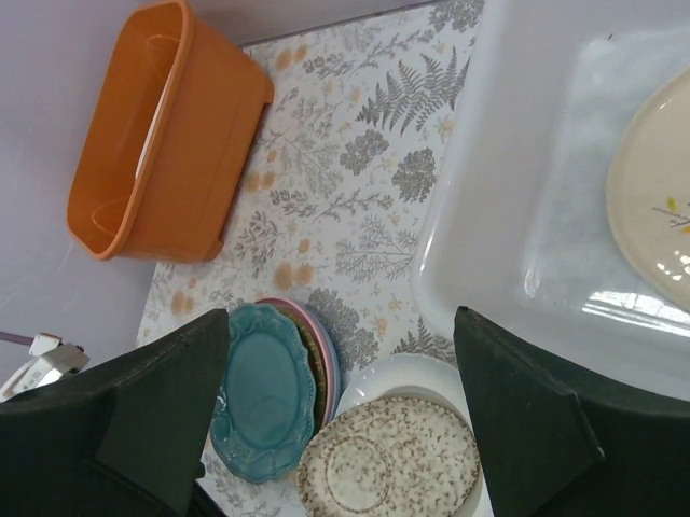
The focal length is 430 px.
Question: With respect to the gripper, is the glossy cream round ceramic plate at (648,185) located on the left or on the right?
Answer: Right

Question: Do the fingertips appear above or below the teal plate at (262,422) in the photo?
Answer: Above

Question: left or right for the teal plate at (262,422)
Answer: Left

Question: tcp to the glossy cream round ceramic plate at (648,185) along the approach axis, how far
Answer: 174 millimeters

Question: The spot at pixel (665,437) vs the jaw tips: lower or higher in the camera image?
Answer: Lower

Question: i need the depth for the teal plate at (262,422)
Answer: 493 millimeters

